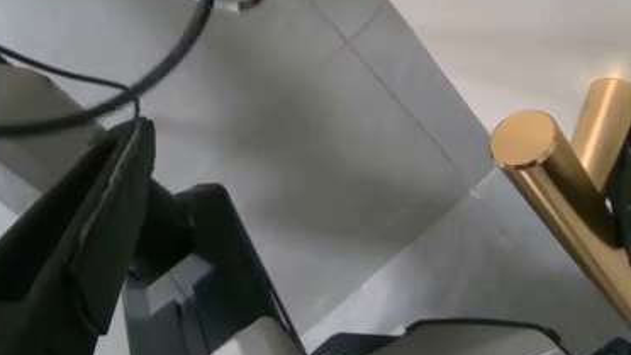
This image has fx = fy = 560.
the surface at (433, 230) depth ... 92.3 centimeters
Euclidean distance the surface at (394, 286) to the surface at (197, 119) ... 44.6 centimeters
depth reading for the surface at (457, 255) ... 87.2 centimeters
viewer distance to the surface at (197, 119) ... 68.7 centimeters
